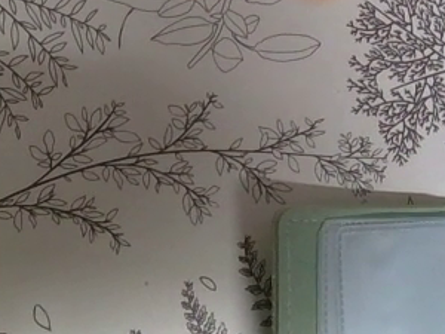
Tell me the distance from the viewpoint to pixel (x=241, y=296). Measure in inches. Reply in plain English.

Roughly 6.3 inches.

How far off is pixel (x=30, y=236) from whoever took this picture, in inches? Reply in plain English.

5.7 inches or so.

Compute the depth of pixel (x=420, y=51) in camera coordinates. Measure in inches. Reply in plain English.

It's roughly 7.1 inches from the lens.

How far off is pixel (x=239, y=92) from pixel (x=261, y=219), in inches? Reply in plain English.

1.4 inches or so.

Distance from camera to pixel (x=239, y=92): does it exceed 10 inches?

no

